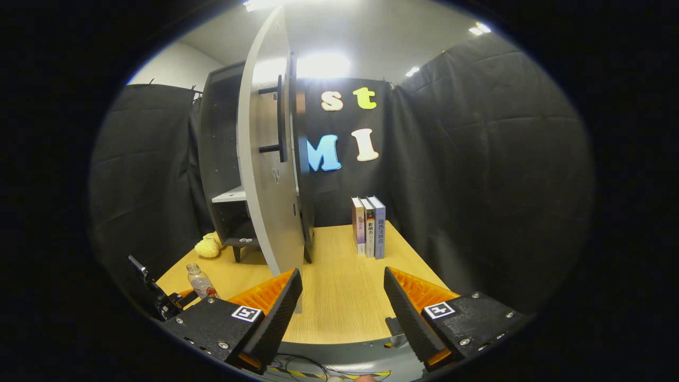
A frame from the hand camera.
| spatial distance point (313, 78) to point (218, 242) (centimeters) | 159 |
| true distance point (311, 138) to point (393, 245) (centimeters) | 97 |
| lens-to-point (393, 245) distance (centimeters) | 73 |
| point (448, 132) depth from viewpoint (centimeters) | 71 |
